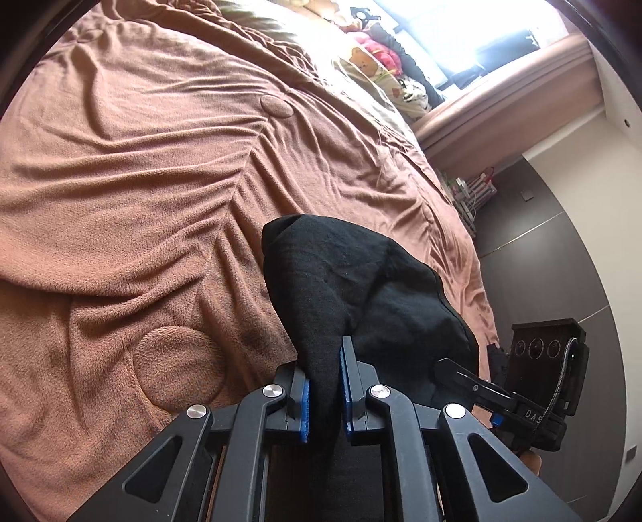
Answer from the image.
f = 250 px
camera depth of the brown bedspread at (141, 180):
136 mm
camera range to the black pants at (361, 281):
160 mm
camera distance the surface at (488, 278) minus the surface at (291, 298):
1342 mm
the surface at (445, 418) observed depth:
60 mm
